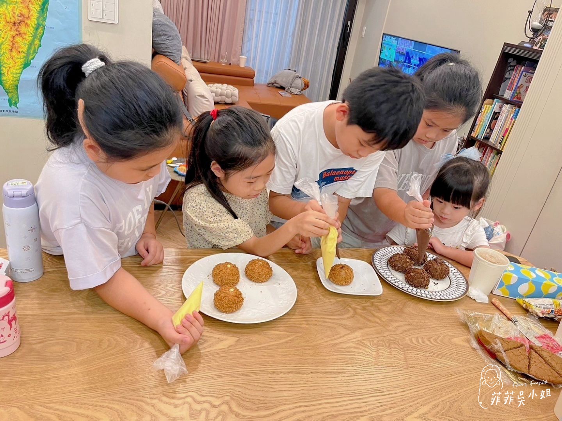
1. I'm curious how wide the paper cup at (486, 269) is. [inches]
3.0 inches wide.
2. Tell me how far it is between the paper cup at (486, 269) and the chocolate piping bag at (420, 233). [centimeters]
Best guess: 17.8 centimeters.
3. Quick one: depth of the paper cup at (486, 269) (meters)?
1.233 meters, roughly.
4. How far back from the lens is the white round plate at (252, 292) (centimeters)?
About 109.3 centimeters from the camera.
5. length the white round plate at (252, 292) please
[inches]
I'd put the white round plate at (252, 292) at 9.5 inches.
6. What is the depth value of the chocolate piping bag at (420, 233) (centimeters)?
Roughly 127.9 centimeters from the viewpoint.
